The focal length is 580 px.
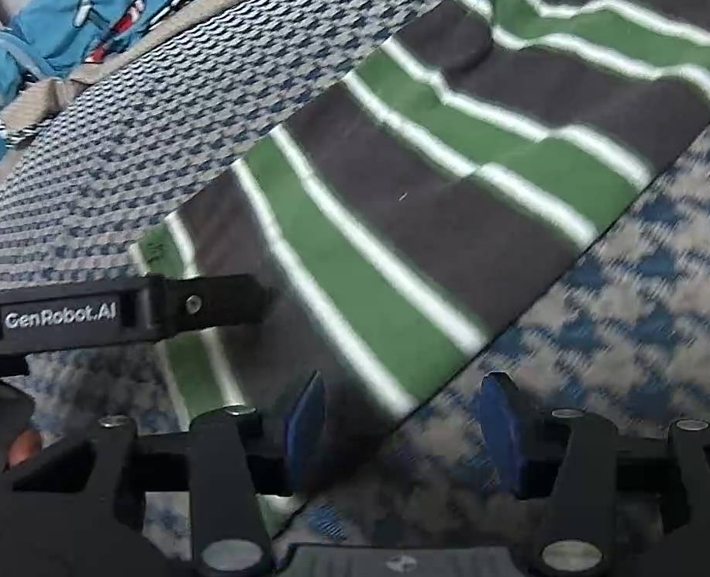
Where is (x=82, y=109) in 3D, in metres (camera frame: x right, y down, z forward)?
(-0.364, -0.228, 0.679)

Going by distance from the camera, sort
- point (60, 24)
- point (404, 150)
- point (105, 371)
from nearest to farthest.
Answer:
point (404, 150) → point (105, 371) → point (60, 24)

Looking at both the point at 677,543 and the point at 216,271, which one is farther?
the point at 216,271

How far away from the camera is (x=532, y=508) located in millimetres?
145

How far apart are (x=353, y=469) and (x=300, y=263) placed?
3.68 inches

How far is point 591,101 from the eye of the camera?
202 mm

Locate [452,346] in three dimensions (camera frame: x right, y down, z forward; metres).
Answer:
(0.031, 0.019, 0.184)

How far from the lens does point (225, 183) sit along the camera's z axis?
30.8cm

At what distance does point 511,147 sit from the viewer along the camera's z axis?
0.211 meters

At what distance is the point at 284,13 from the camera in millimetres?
464

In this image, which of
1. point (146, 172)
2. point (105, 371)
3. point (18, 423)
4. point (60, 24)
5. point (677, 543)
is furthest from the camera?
point (60, 24)

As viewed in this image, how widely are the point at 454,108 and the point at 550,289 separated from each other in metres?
0.106

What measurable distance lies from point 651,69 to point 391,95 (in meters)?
0.130

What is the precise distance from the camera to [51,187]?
1.892 ft

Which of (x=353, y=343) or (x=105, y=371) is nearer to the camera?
(x=353, y=343)

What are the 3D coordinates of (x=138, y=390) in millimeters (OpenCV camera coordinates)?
(-108, 51, 272)

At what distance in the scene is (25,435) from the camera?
0.198 meters

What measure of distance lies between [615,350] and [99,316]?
148 mm

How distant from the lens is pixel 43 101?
77.2 centimetres

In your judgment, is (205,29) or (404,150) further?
(205,29)

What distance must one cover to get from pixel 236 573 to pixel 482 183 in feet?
0.579

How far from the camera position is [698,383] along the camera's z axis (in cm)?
13.3

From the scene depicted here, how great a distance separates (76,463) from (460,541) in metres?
0.110
